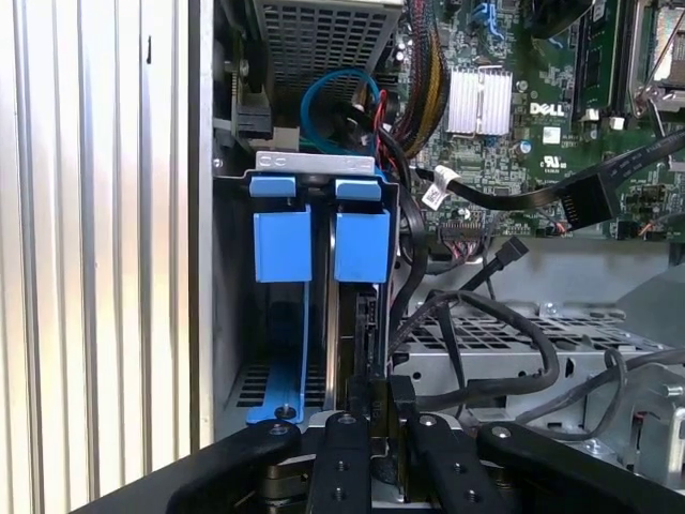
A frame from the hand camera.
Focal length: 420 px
<question>At what distance from the camera does the grey drive cage at (x=310, y=160) appear?</question>
<answer>15.6 cm</answer>
<question>Any idea how far the grey drive cage at (x=310, y=160) is from the perforated panel at (x=481, y=339)?</question>
<answer>16.4 cm</answer>
<question>Please tell me the depth of the perforated panel at (x=481, y=339) as seen from the camera.</question>
<answer>25.8 cm</answer>
<question>Which of the spot at (x=492, y=451) and the spot at (x=167, y=372) is the camera farther from?</question>
<answer>the spot at (x=167, y=372)</answer>
<question>The spot at (x=323, y=463) — depth?</question>
<answer>9.2 cm</answer>
<question>So which is further, the spot at (x=271, y=277) or the spot at (x=110, y=304)?</question>
<answer>the spot at (x=110, y=304)</answer>
<question>please estimate depth for the spot at (x=588, y=302)</question>
<answer>33.5 cm</answer>
